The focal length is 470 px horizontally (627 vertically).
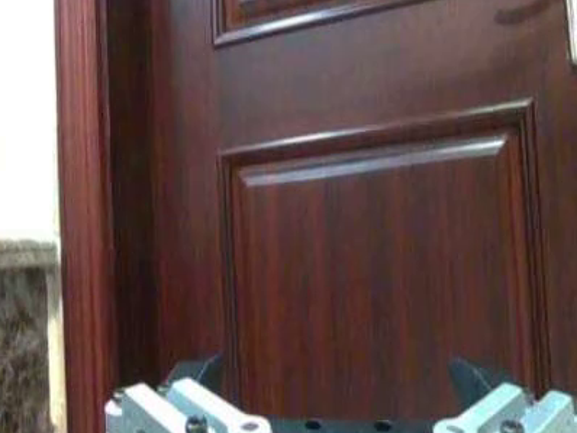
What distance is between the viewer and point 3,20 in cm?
76.7

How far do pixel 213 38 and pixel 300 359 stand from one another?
39.4 centimetres

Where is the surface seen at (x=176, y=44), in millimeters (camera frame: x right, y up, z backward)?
(-180, 208, -762)

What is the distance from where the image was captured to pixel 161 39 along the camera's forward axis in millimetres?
771

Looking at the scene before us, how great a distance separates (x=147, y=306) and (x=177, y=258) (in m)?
0.071

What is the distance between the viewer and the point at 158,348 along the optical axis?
2.471ft

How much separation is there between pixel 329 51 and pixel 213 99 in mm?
191

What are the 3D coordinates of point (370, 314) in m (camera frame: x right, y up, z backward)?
(0.115, -0.104, -0.657)

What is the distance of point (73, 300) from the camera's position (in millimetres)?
675

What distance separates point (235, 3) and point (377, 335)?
1.420ft

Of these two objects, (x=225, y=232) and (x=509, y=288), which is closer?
(x=509, y=288)

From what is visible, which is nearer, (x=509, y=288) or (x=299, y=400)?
(x=509, y=288)

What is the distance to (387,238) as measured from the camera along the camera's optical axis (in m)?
0.650

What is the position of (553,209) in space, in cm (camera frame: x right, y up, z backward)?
(33.4, 0.7, -57.5)

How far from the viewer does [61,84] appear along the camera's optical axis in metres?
0.690

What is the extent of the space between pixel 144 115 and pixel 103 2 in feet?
0.446

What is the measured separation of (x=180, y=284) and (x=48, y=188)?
22.0 cm

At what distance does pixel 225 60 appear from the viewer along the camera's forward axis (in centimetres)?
73.5

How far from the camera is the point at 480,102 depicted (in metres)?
0.609

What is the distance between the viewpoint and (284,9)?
2.316 feet
